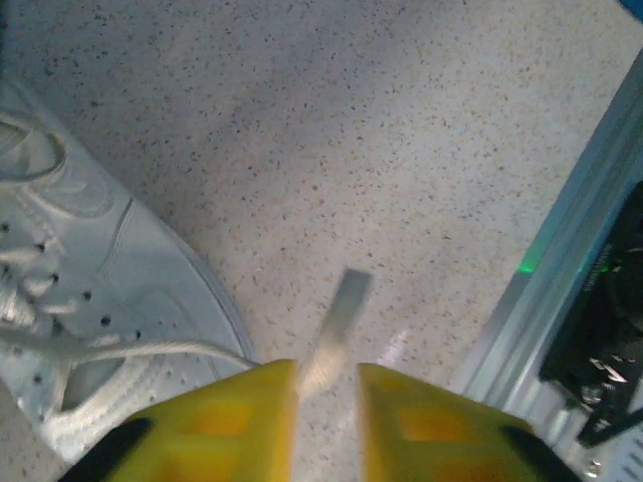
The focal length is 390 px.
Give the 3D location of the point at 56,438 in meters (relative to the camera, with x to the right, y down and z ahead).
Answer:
(-0.100, 0.075, 0.146)

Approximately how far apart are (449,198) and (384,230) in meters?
0.059

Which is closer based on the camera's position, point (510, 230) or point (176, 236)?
point (176, 236)

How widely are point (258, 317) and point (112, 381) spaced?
3.80 inches

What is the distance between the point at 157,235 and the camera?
198 millimetres

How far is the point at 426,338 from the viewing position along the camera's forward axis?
0.864 ft

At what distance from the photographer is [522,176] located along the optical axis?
0.306 metres

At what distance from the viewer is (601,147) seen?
33.4cm

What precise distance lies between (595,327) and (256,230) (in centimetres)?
25.8

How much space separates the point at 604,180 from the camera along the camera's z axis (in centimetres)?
33.1

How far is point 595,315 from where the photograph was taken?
0.290m

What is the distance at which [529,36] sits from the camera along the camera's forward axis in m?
0.333

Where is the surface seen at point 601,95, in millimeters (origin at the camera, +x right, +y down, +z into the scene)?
(248, -128, 343)

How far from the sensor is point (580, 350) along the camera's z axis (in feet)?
0.926

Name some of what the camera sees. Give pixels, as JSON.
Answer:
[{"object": "lace strand", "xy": [337, 312]}]

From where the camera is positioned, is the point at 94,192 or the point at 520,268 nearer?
the point at 94,192

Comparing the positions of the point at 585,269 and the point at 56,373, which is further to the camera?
the point at 585,269

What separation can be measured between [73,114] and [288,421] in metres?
0.233
